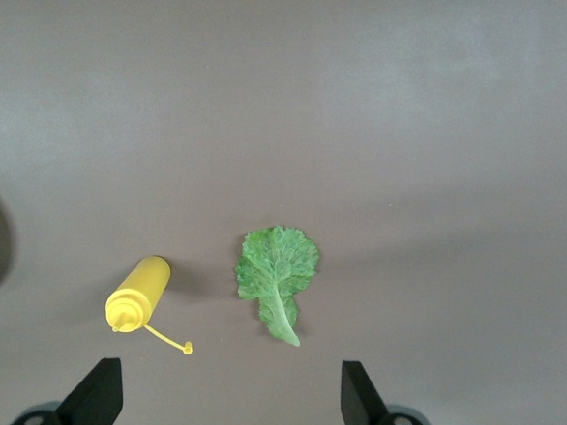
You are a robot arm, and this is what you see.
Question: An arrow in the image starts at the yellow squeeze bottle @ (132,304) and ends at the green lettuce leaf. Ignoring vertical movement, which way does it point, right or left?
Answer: Right

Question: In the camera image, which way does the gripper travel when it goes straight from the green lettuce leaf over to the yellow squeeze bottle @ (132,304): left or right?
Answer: Left

